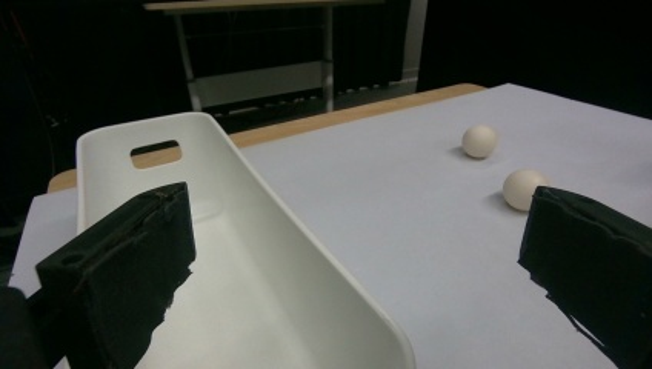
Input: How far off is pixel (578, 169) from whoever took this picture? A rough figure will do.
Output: 39 centimeters
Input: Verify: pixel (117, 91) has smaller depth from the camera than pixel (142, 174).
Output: no
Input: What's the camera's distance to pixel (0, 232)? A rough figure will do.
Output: 121 centimeters
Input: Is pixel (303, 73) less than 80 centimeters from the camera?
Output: no
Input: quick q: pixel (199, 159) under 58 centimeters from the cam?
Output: yes
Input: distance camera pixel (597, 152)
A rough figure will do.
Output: 43 centimeters
